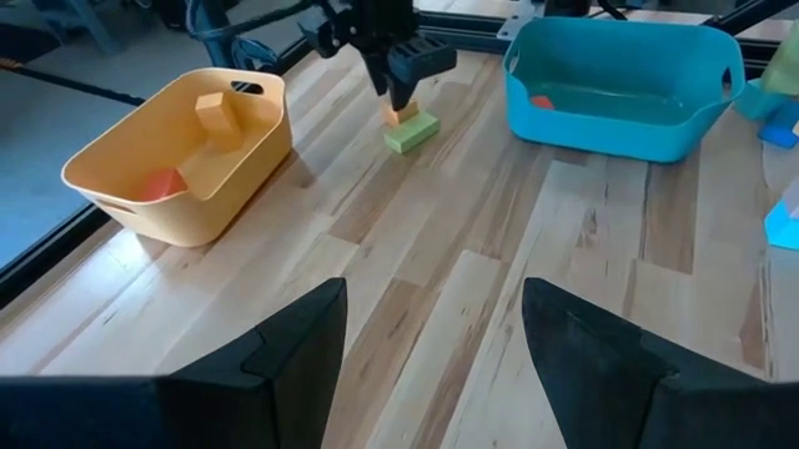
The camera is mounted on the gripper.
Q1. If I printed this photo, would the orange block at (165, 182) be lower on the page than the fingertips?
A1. no

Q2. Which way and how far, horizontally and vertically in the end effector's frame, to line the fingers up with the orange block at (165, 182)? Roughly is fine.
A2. left 0.26m / down 0.04m

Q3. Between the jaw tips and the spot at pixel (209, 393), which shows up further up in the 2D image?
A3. the jaw tips

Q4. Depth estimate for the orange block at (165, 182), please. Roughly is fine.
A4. 0.42m

